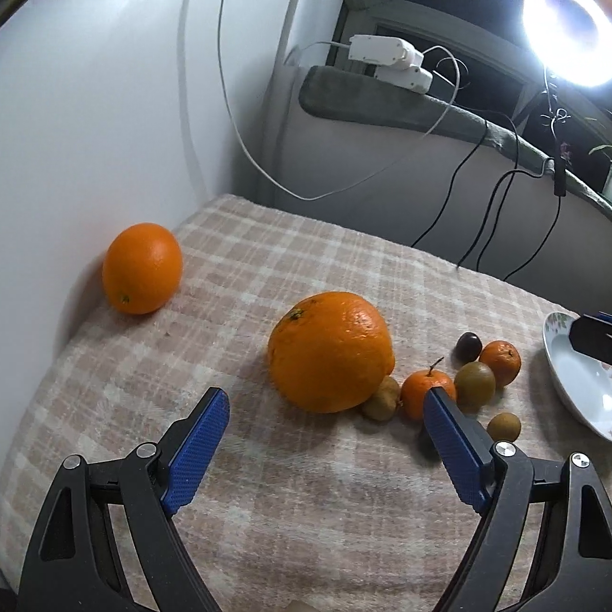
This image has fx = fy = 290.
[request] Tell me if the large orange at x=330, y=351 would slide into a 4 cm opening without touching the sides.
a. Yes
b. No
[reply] b
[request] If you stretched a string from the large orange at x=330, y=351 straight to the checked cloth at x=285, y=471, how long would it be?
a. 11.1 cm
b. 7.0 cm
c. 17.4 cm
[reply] b
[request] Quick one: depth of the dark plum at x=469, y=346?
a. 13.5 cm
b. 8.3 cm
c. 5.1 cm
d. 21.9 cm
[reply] d
